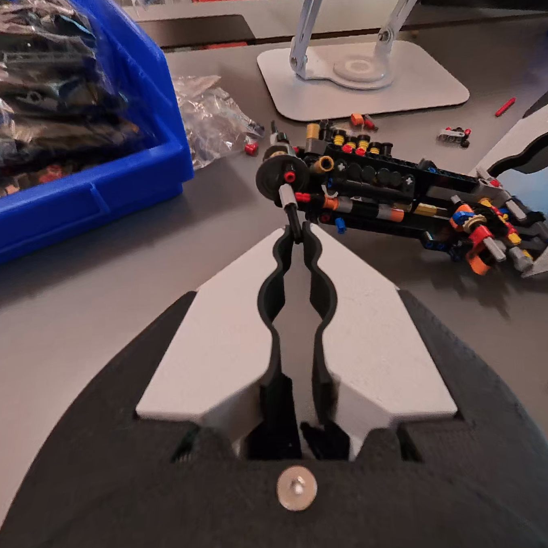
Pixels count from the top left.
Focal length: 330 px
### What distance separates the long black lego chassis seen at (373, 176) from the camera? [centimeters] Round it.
about 17 centimeters

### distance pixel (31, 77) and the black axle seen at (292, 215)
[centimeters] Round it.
about 19 centimeters

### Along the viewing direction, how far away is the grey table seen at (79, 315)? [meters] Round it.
about 0.21 meters

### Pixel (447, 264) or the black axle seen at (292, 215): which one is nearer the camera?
the black axle seen at (292, 215)

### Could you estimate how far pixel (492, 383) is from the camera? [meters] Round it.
about 0.07 meters

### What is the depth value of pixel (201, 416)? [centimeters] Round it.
about 7 centimeters

